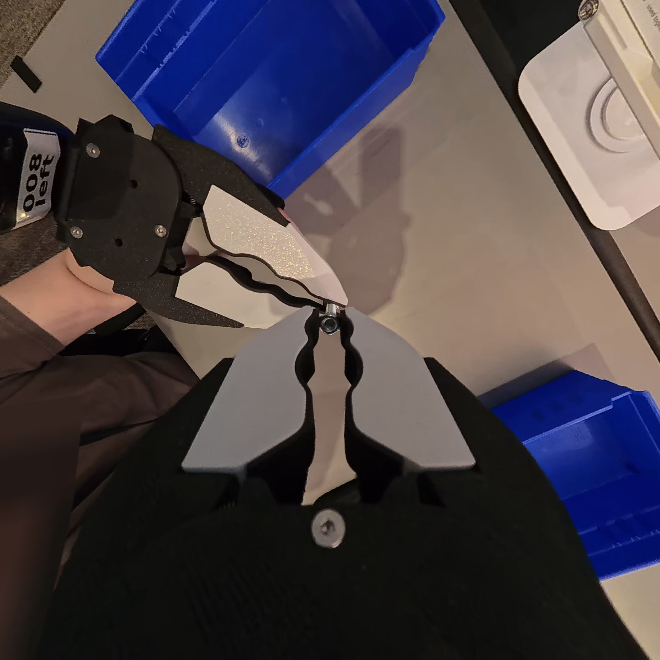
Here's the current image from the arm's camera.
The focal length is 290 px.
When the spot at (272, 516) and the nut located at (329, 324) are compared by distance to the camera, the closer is the spot at (272, 516).
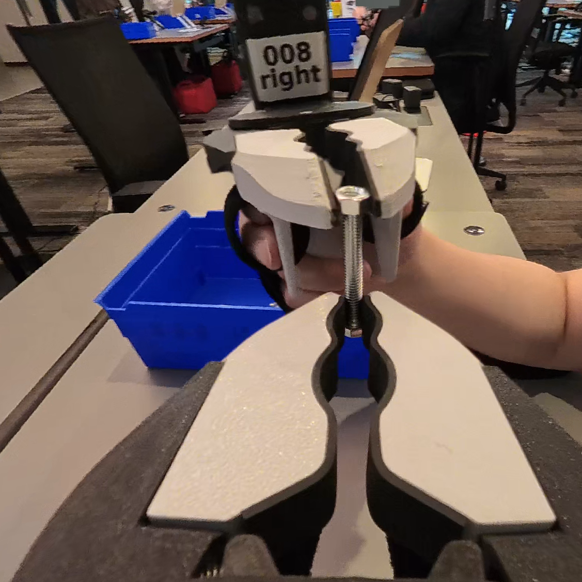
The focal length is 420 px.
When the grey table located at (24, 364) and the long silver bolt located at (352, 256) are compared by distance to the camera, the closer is the long silver bolt.
